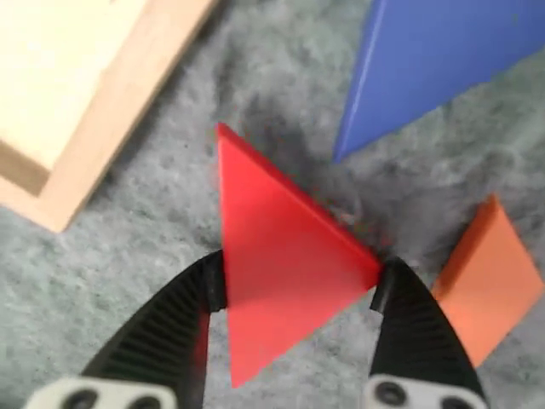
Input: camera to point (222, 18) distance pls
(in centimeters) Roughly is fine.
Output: 8 cm
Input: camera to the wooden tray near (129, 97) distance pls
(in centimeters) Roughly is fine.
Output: 8 cm
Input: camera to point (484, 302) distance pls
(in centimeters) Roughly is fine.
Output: 11 cm
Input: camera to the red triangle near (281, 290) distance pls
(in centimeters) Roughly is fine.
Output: 11 cm
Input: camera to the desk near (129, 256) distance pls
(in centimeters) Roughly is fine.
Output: 13 cm
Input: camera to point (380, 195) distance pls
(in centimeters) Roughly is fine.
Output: 10 cm
